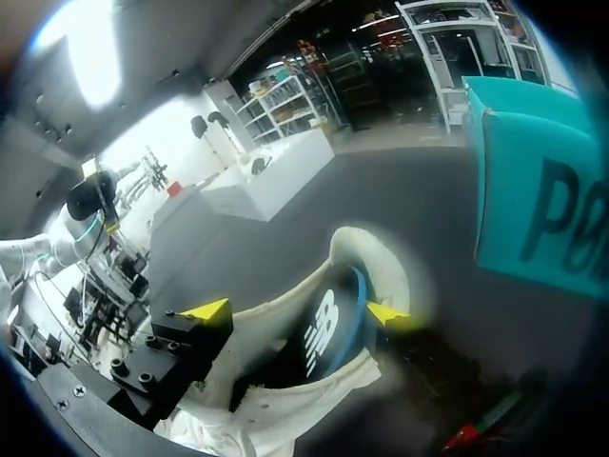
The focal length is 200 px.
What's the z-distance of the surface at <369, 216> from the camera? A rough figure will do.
About 293 mm from the camera.
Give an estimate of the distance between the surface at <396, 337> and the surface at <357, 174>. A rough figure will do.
approx 390 mm
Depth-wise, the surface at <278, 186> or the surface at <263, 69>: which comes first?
Closer: the surface at <278, 186>
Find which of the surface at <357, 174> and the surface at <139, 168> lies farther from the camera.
the surface at <139, 168>
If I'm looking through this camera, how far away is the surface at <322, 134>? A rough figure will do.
The depth is 511 mm.
